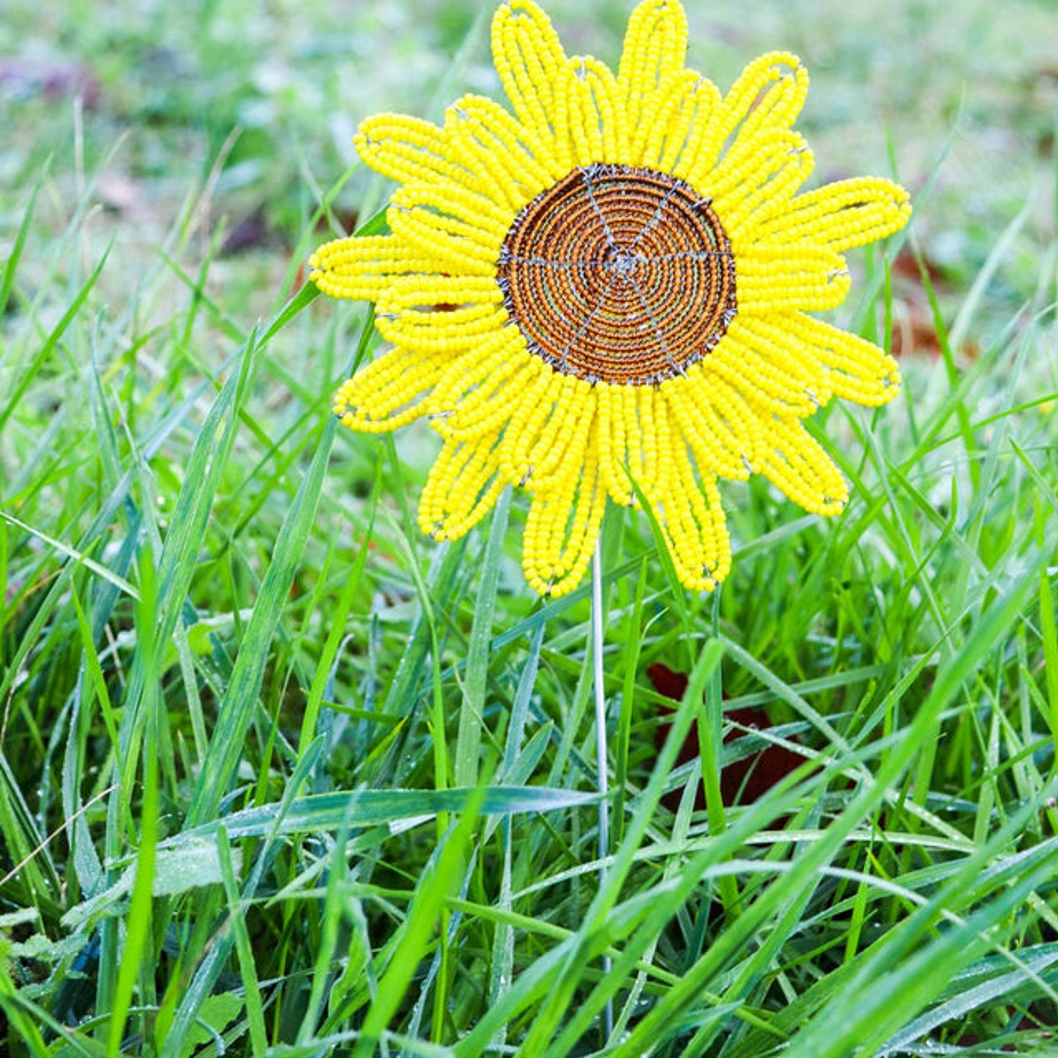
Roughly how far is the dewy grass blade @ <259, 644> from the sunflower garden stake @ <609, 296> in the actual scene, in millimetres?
Approximately 116mm.
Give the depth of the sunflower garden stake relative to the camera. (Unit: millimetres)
Approximately 442mm.
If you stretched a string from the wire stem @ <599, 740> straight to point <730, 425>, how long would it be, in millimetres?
Somewhere around 83mm.
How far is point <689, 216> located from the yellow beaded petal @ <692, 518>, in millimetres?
Roughly 73mm.
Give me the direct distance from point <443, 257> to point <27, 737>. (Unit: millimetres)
Roughly 192mm in a straight line.
